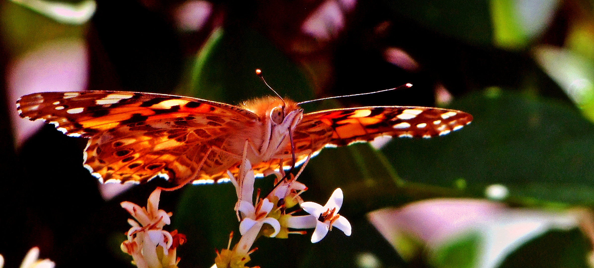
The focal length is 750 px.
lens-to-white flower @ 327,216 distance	8.9 cm
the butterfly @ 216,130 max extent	5.6 cm
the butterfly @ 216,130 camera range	9.6 cm
